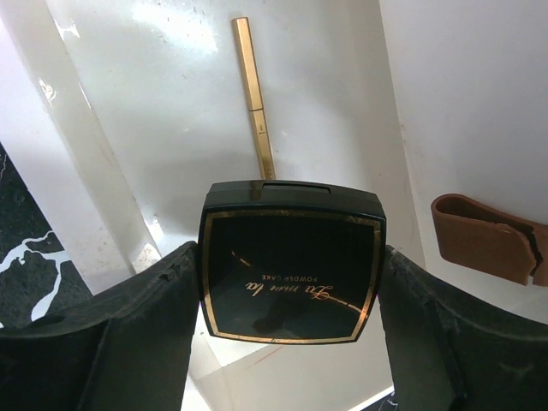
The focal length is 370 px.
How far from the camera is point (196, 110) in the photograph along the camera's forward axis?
0.608 ft

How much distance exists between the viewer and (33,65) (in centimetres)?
9.8

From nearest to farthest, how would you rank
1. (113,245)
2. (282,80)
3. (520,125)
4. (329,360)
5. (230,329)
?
(520,125), (113,245), (230,329), (282,80), (329,360)

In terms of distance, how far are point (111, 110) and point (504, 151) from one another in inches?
6.28

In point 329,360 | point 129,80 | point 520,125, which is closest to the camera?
point 520,125

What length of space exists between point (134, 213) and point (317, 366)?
0.14m

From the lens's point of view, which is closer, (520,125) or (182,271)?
(520,125)

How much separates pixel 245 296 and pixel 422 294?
6.2 cm

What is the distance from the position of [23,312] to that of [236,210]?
146mm

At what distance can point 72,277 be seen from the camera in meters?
0.20

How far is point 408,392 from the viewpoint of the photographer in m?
0.10

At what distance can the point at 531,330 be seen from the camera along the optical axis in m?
0.07

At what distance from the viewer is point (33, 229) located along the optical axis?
18.1 cm

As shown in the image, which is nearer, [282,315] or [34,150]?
[34,150]

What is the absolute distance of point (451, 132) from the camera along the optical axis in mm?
115

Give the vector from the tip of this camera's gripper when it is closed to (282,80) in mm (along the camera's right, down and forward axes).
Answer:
(-2, -84, 44)

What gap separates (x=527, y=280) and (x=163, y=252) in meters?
0.17

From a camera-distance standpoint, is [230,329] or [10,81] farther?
[230,329]

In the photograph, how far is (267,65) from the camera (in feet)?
0.62

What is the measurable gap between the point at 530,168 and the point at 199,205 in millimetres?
154

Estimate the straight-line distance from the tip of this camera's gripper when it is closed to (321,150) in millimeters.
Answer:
86

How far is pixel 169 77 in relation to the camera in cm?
17.6

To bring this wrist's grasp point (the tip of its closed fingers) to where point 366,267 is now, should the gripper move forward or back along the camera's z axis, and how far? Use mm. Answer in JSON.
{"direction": "back", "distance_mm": 24}

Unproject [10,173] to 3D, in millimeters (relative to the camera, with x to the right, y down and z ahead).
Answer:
(-116, -14, 169)

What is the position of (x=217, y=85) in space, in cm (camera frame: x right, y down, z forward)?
(-2.7, -5.9, 18.4)

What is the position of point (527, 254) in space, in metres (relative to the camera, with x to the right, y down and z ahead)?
(0.071, 0.014, 0.098)

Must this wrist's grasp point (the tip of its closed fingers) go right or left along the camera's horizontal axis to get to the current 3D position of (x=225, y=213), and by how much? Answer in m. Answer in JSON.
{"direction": "left", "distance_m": 0.022}
